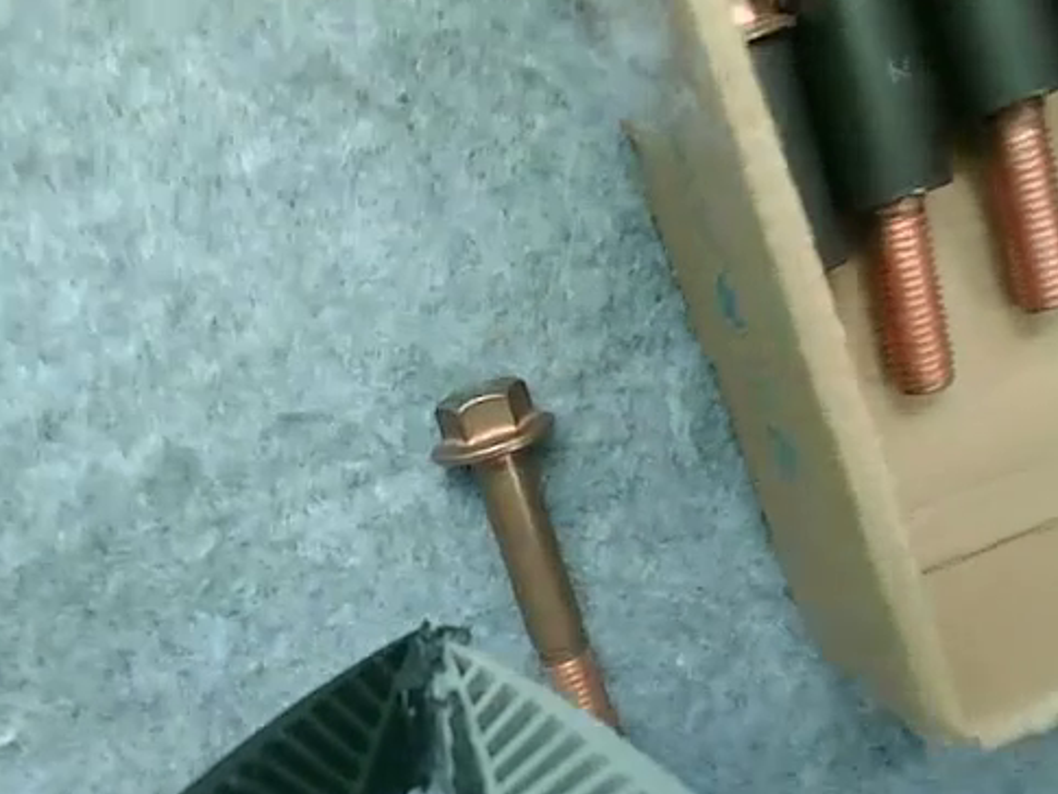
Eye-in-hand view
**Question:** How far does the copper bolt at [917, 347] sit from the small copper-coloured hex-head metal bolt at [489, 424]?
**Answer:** 6.9 centimetres

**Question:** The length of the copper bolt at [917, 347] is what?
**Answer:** 3.0 centimetres

